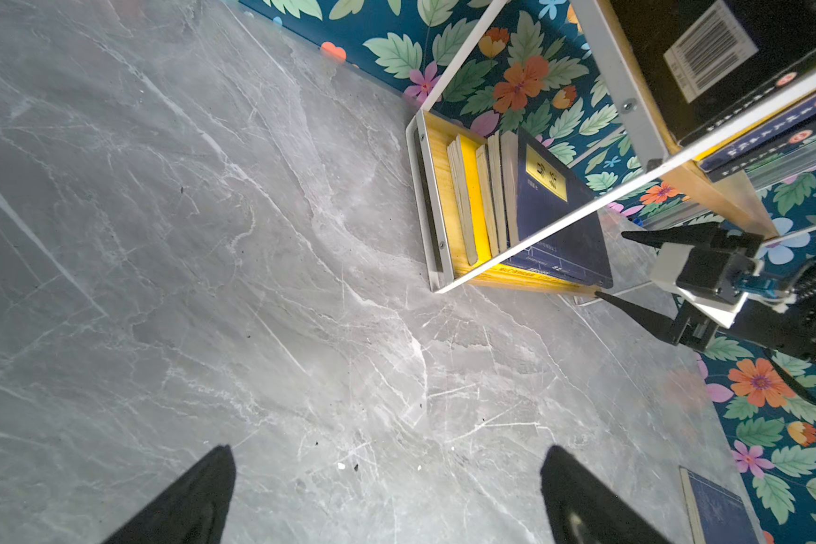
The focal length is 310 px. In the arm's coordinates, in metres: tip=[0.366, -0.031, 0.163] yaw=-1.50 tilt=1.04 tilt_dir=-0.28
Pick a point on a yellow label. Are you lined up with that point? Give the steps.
Yellow label: pixel (541, 169)
Going straight down, the gripper lands at: (274, 465)
Gap right in the image ≈ 0.226 m
Gap up in the image ≈ 0.270 m
Image right, in the arm's axes = (cos(yaw), sin(yaw)) = (cos(-1.50), sin(-1.50)) = (0.071, -0.997)
Image up, in the arm's axes = (-sin(yaw), cos(yaw)) = (0.997, 0.071)
Move = gap right * image right + gap up * image up = 0.226 * (0.071, -0.997) + 0.270 * (0.997, 0.071) = (0.285, -0.206) m
Target = tip + move = (0.366, -0.031) + (0.285, -0.206) = (0.651, -0.237) m
Length of the move = sqrt(0.285^2 + (-0.206)^2) = 0.352 m
Lined up (within 0.02 m)? 0.352 >= 0.02, so no
